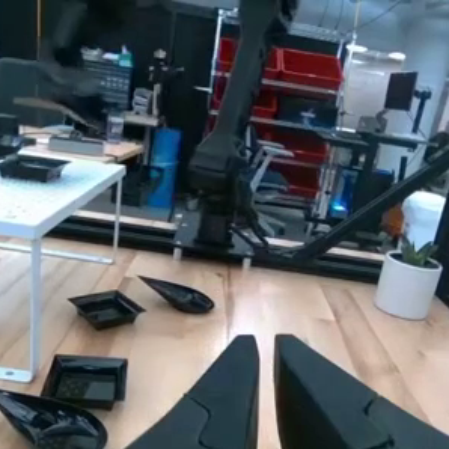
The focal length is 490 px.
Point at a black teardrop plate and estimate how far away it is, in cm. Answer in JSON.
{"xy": [187, 300], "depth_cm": 58.2}
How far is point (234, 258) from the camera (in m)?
0.756
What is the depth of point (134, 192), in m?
3.221
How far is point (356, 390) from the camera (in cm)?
7.7
